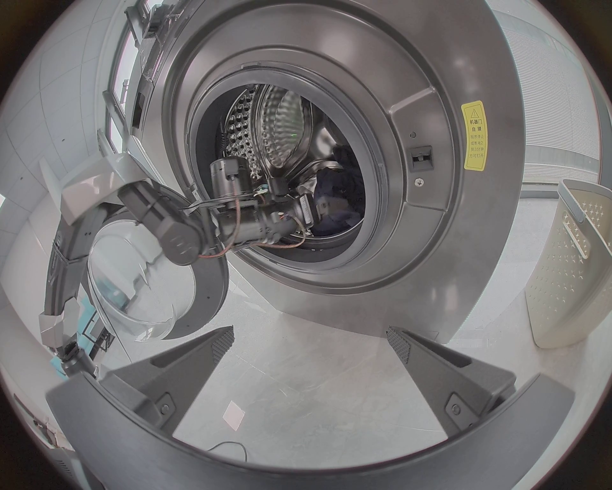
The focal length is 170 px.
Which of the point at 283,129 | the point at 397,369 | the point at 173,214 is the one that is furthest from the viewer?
the point at 283,129

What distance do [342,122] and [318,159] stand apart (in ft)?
1.112

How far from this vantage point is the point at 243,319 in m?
0.709

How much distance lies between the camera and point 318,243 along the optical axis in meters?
0.342

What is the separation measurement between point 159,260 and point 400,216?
42.3 cm

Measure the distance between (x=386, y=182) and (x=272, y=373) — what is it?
612 mm

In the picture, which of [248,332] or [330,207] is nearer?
[330,207]

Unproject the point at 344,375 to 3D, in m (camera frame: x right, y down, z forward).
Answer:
(0.103, 0.363, 0.378)

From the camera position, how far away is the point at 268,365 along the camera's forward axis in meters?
0.487

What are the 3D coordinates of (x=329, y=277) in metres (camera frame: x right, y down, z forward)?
(0.042, 0.062, 0.309)

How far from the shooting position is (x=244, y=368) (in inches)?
19.80

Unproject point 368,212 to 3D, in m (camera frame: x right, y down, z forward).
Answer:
(0.067, -0.035, 0.173)

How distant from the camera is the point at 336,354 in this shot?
0.436 metres

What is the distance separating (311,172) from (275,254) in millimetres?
282

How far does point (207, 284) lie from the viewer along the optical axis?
0.358m

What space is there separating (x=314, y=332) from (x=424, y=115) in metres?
0.595

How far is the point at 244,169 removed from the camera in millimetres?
203

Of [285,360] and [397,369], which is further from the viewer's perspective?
[285,360]

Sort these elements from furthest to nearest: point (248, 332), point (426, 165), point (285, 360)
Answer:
point (248, 332), point (285, 360), point (426, 165)

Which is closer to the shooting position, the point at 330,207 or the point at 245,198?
the point at 245,198

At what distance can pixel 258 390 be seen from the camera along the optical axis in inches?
16.54

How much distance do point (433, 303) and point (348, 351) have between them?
0.311m

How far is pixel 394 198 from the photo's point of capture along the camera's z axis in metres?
0.151
